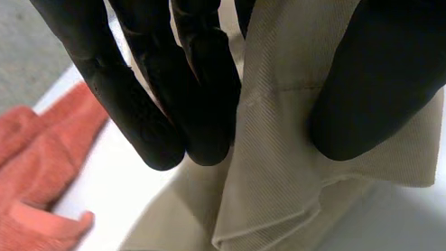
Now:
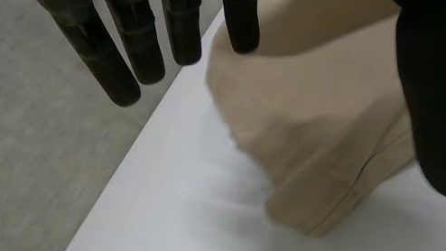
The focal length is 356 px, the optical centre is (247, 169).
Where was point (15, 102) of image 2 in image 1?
out of view
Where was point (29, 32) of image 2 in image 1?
out of view
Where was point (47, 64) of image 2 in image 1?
out of view
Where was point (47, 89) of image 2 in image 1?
out of view
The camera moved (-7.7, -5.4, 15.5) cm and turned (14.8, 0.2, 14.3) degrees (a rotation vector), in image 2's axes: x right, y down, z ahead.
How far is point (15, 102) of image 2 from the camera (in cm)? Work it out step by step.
In image 1: out of view, so can't triangulate
Estimated depth ~ 44.0 cm
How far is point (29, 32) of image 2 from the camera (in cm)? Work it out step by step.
In image 1: out of view, so can't triangulate
Estimated depth ~ 44.4 cm
